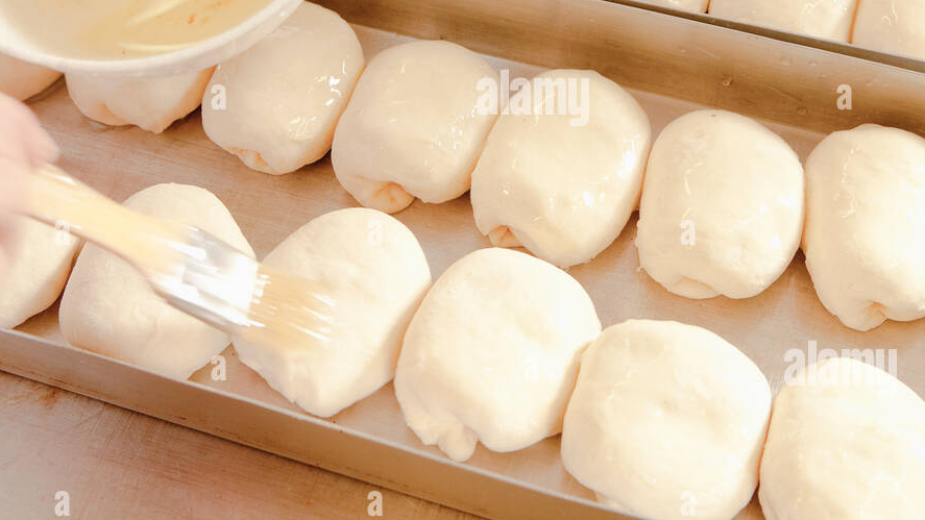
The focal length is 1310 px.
For the glazed dough ball at <493, 354>, is its width over 6.5 in? True or false?
False.
Depth reading at the brush handle? (in inches) Just the number.
16.2
